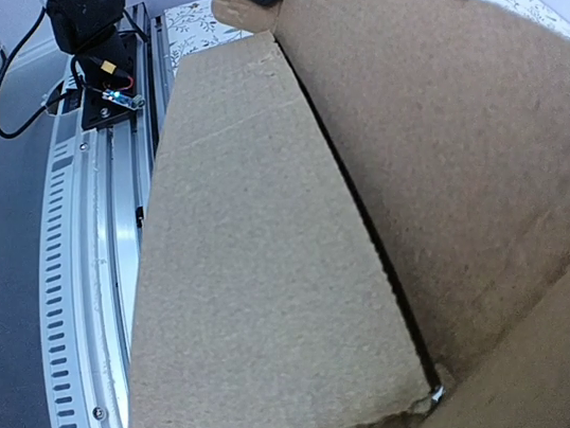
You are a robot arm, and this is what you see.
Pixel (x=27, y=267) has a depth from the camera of 28.7 cm.
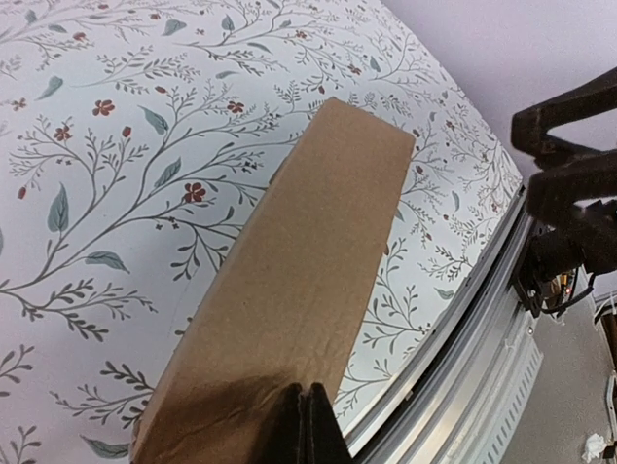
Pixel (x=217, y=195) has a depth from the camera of 21.4 cm.
